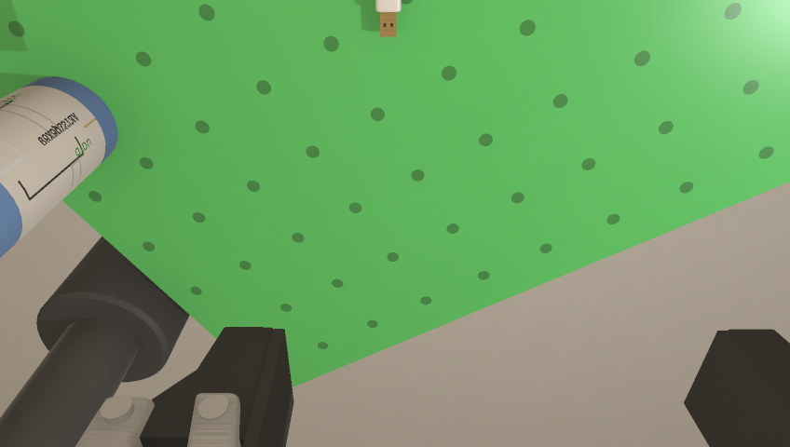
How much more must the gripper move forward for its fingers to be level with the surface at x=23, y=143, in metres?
0.141 metres.

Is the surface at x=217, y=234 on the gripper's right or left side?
Left.

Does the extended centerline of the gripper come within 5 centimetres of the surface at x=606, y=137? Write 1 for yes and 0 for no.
0

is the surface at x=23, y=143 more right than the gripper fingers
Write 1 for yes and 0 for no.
0

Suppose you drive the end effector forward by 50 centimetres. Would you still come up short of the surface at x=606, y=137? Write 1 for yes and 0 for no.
0

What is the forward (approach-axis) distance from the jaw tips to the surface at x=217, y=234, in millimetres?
207 millimetres.

